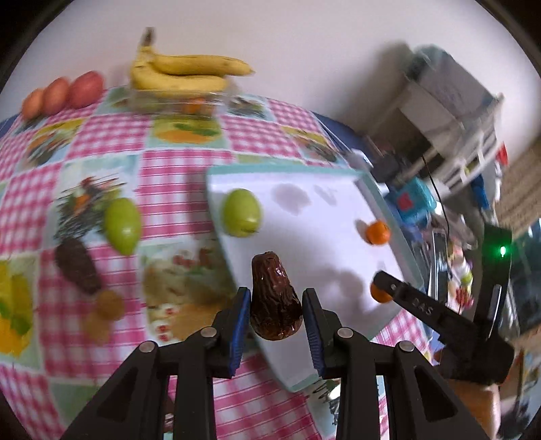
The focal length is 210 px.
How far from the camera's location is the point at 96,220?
0.505 ft

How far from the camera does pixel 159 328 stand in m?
0.143

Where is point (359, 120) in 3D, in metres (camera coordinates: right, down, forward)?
(0.282, -0.384, 0.561)

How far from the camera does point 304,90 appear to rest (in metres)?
0.433

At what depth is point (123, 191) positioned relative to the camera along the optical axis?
18.1 cm

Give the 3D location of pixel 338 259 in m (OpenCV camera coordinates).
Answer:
(0.083, 0.027, 0.256)

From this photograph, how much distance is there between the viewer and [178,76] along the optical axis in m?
0.240

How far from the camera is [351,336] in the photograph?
0.071 metres

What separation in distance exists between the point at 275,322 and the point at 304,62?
1.743ft

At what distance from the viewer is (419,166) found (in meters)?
0.459

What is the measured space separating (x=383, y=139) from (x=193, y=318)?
29.64 inches

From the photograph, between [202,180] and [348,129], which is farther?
[348,129]

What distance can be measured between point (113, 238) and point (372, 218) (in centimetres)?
36.9

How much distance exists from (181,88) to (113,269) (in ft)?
0.845

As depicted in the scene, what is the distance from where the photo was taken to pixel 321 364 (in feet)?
0.215

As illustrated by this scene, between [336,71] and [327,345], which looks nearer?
[327,345]

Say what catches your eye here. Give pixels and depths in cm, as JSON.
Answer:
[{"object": "checked table", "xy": [169, 162], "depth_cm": 21.7}, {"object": "green fruit", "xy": [122, 225], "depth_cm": 13.9}, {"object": "brown date", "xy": [276, 303], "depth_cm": 11.1}]
